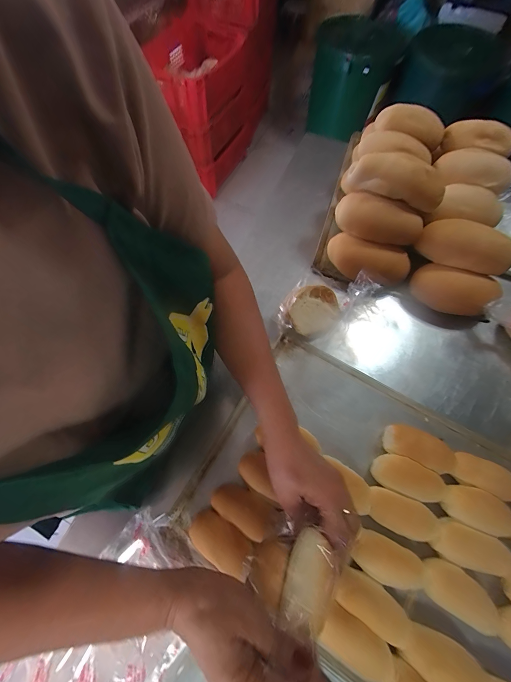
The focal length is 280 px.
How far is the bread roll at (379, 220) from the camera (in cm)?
46.3
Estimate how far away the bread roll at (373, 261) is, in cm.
48.6
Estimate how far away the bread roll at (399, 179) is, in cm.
44.9
